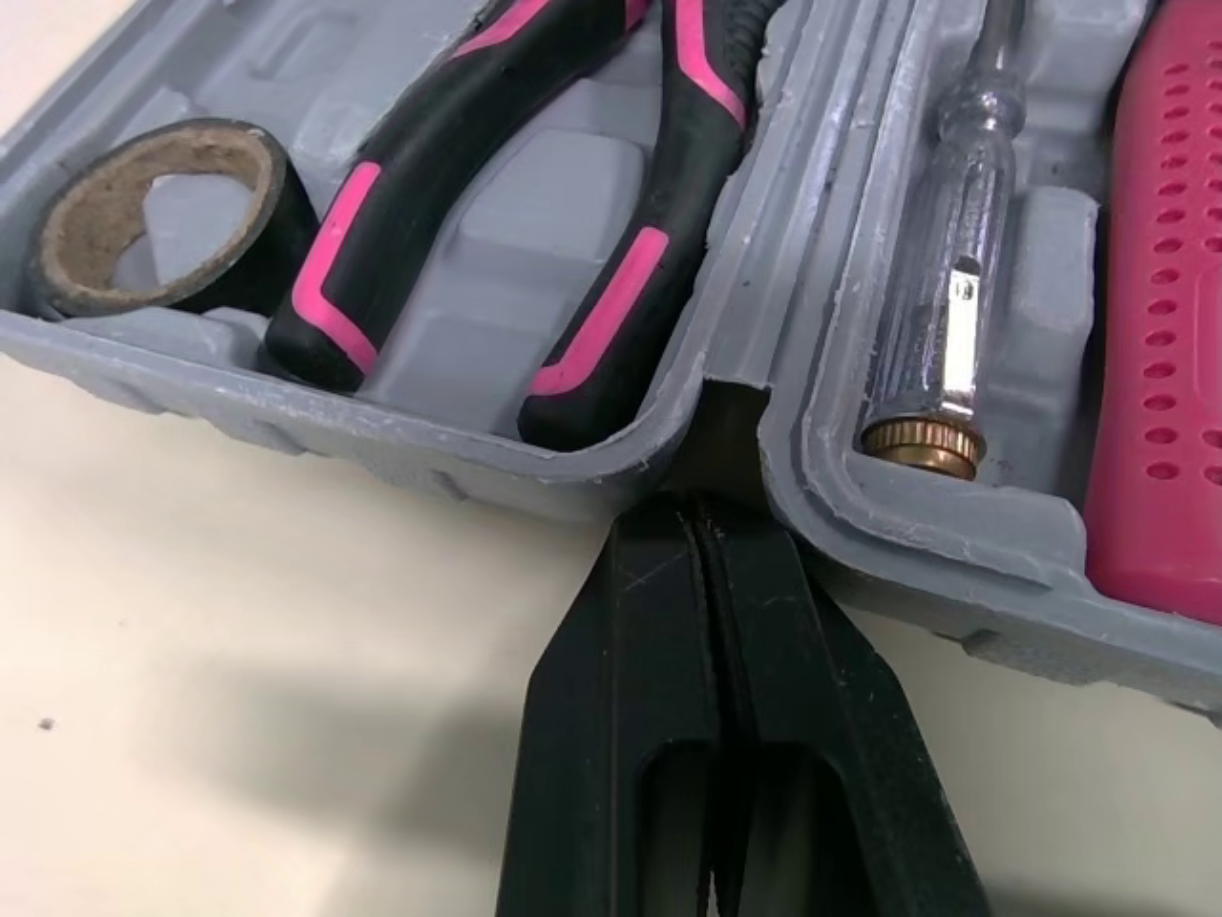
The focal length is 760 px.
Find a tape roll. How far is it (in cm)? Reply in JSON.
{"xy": [90, 224], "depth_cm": 11.0}
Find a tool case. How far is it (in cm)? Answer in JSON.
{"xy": [757, 396], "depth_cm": 8.1}
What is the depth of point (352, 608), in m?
0.099
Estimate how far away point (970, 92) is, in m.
0.102
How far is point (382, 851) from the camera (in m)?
0.087
